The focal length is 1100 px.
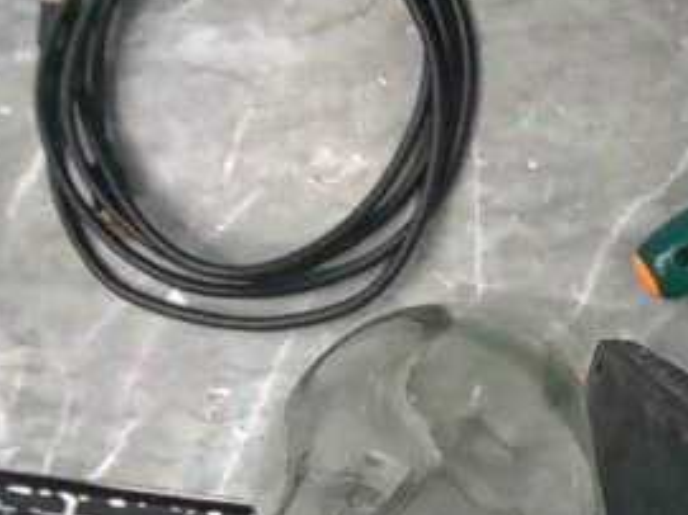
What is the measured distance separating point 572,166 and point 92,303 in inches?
7.56

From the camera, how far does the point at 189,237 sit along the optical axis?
424 mm

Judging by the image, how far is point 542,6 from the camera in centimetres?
39.1

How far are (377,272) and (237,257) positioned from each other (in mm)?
54

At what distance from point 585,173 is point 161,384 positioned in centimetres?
17.8

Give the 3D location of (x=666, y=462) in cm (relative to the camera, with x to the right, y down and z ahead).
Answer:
(3.3, 2.1, 11.6)

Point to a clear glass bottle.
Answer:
[430,493]

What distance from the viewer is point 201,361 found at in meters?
0.42

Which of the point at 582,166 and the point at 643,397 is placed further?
the point at 582,166

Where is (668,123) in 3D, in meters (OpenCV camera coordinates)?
(0.111, -0.046, 0.381)

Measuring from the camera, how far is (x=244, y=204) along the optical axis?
1.370ft

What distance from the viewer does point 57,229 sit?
1.437 ft

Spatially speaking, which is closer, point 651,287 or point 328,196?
point 651,287

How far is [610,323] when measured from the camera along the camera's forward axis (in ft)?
1.27

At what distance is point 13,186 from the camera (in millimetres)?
443

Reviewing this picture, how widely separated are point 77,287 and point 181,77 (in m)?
0.09

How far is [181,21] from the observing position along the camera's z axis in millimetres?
424

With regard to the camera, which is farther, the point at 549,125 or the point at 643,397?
the point at 549,125
